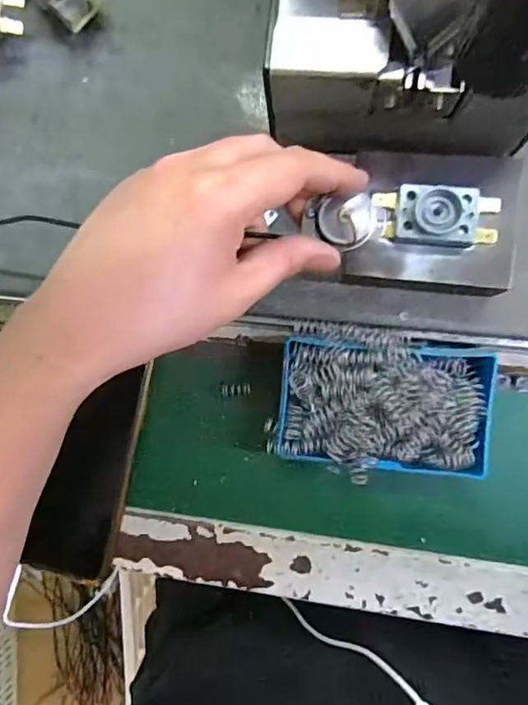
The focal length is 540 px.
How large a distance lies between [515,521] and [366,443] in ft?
0.37

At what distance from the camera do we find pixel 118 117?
1.048 ft

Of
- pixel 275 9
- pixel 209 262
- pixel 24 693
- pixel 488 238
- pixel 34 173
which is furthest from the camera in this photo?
pixel 24 693

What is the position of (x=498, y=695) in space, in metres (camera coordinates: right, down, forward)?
(0.124, 0.183, 0.301)

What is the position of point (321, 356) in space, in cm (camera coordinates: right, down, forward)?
(3.1, 0.2, 30.7)

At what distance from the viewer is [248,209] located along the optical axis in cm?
20.3

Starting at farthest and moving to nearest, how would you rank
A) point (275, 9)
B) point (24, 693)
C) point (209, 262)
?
point (24, 693), point (275, 9), point (209, 262)

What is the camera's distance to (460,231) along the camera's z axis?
0.27 m

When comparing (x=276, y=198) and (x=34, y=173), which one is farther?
(x=34, y=173)

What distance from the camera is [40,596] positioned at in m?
0.99

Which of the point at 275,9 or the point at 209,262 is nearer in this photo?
the point at 209,262

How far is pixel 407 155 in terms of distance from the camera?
283 millimetres

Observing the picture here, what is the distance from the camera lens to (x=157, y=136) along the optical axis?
0.32 m

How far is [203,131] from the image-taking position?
1.043 ft

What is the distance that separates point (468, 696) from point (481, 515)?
3.81 inches

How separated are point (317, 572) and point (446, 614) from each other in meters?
0.08

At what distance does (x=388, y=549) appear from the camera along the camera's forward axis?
333 mm

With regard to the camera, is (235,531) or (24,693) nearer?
(235,531)

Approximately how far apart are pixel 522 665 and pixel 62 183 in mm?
387

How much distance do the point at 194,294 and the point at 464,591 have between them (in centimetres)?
24.6

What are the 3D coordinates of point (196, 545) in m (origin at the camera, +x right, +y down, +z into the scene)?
(-0.043, 0.122, 0.337)

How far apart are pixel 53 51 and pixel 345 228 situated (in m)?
0.22

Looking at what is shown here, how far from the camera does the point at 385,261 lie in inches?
11.11
